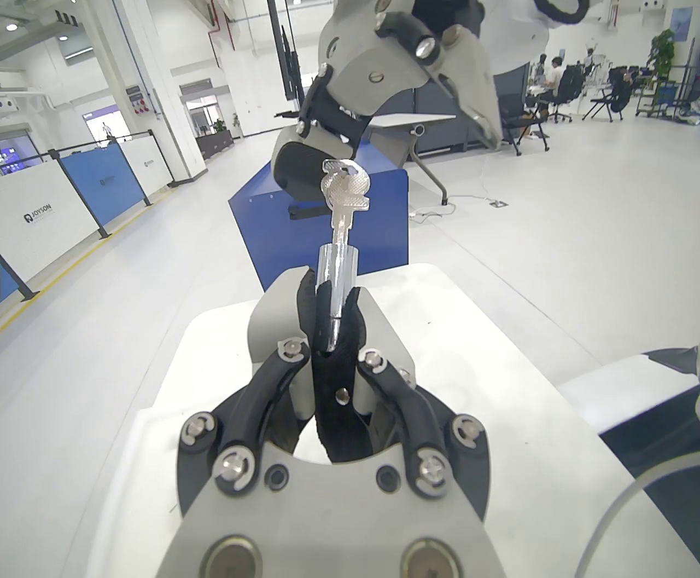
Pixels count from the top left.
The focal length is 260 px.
How far away does the lock at (337, 268) sit from the point where this was shot, in m? Reply in plain English.
Around 0.12 m.
How far away does point (224, 321) sit from the point where this was shot, in m? Reply in plain English.
Around 0.59 m.
How far are the lock at (337, 268) and the blue cabinet at (324, 220) from each other, in m? Reply in plain English.
Just about 0.52 m.
